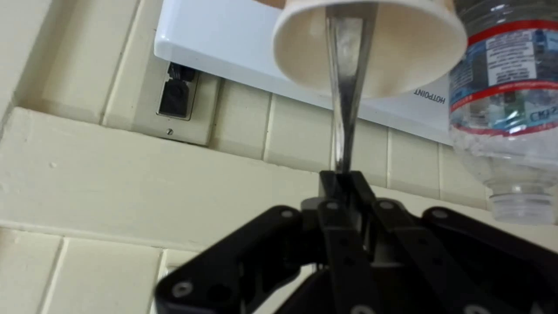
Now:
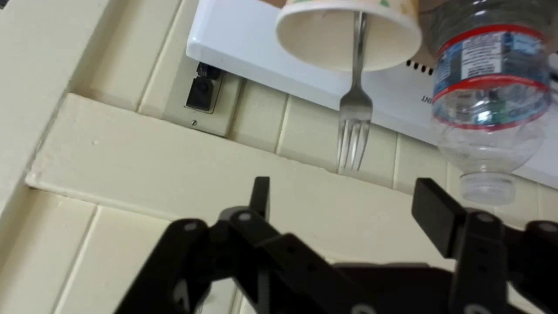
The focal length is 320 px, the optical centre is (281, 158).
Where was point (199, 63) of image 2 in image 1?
[171, 64]
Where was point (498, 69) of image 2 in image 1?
[534, 75]
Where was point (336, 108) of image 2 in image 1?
[328, 106]
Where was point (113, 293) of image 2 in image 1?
out of view
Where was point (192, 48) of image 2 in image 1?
[161, 47]
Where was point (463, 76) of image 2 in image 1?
[490, 83]
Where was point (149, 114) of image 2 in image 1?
[116, 126]
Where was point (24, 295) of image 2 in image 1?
out of view
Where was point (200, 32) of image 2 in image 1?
[169, 29]
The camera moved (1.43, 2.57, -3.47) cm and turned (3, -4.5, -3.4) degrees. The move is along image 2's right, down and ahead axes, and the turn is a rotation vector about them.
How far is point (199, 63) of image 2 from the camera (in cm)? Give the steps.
Same point in image 1: (171, 64)
Lens distortion: small
With the camera's turn undone = (171, 64) rotated by (-3, 4.5, 3.4) degrees = (205, 78)
Parallax in y = 78 - 63 = 15 px
Pixels from centre = 78 - 158 = -80 px
Depth = (focal length × move down - pixels from centre × move ahead) / parallax = (320 × 2.57 - (-80) × (-3.47)) / 15 = (822.4 - 277.6) / 15 = 544.8 / 15 = 36.3 cm
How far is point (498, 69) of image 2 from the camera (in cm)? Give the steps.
Same point in image 1: (534, 75)
Lens distortion: small
With the camera's turn undone = (534, 75) rotated by (-3, 4.5, 3.4) degrees = (579, 104)
Parallax in x = 579 - 498 = 81 px
Pixels from centre = 579 - 281 = 298 px
Depth = (focal length × move right - pixels from centre × move ahead) / parallax = (320 × 1.43 - 298 × (-3.47)) / 81 = (457.6 - (-1034.06)) / 81 = 1491.66 / 81 = 18.4 cm
